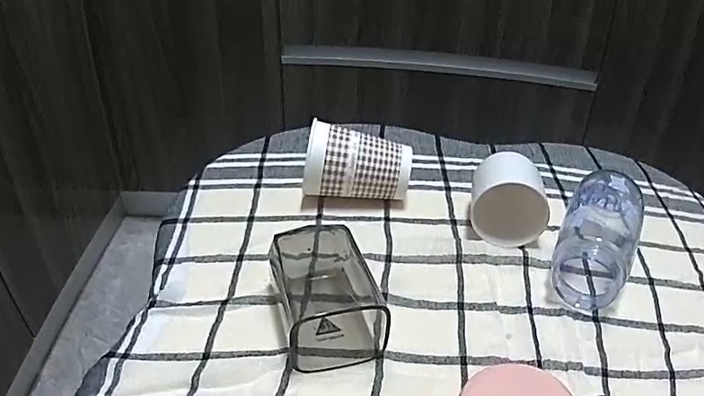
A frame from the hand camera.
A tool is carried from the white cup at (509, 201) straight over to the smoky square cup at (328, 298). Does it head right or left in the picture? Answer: Left.
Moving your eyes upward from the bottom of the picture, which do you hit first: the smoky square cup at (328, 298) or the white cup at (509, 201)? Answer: The smoky square cup.
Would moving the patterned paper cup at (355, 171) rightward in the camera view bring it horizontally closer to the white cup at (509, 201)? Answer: Yes.
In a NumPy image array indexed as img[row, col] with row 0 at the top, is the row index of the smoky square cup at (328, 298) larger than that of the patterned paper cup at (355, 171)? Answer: Yes.
